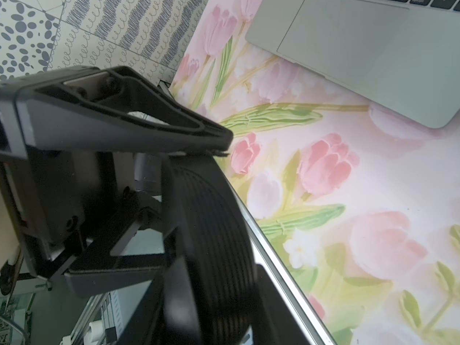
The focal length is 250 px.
The gripper needs to line up with the laptop; what side-to-side move does that take? Roughly is fine.
20 centimetres right.
Up-down offset from the TCP line to the laptop, per the wrist camera? Roughly is fine.
9 centimetres up.
Still short of the laptop after the jaws advance 29 centimetres straight ahead? Yes or no?
No.
